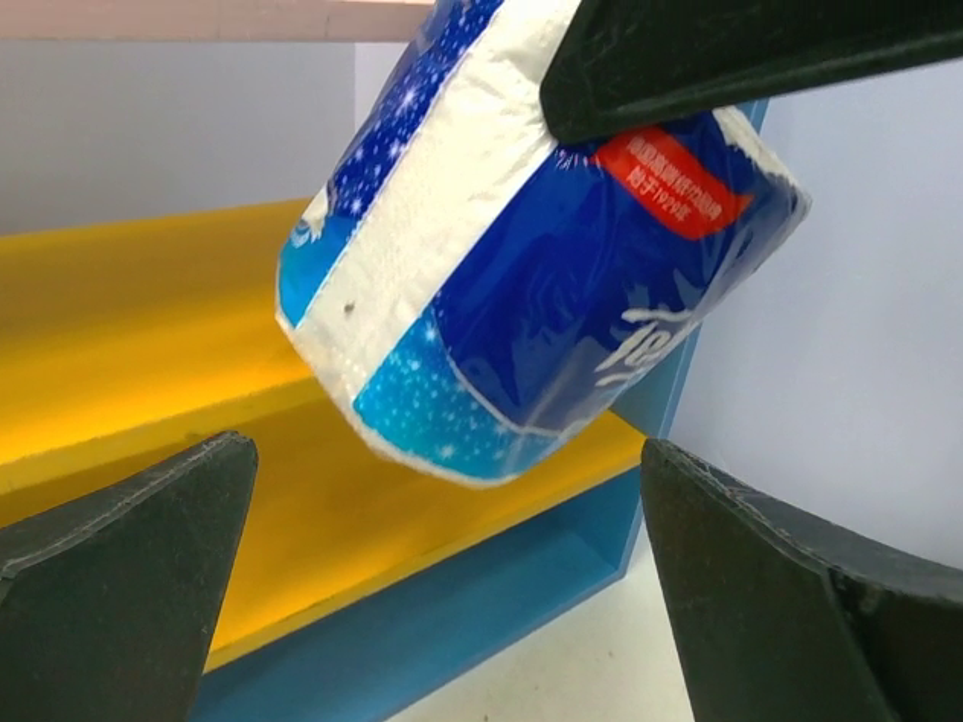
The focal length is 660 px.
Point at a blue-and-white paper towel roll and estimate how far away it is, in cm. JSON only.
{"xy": [511, 262], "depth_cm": 14.2}
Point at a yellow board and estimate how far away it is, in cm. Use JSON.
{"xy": [90, 349], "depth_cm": 25.9}
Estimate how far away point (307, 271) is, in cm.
17.5
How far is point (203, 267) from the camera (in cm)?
32.8
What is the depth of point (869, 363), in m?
0.56
